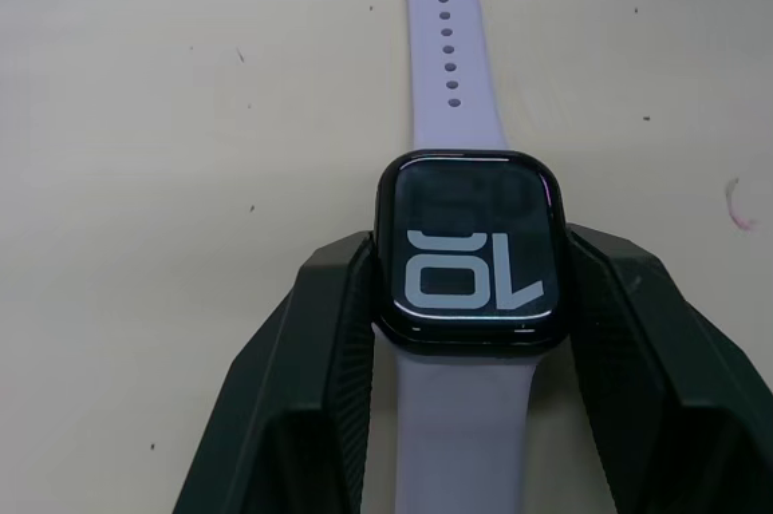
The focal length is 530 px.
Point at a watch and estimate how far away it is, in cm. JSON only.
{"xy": [472, 297], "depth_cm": 8.2}
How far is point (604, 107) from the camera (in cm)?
12.9
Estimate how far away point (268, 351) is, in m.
0.067
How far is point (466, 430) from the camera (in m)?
0.084
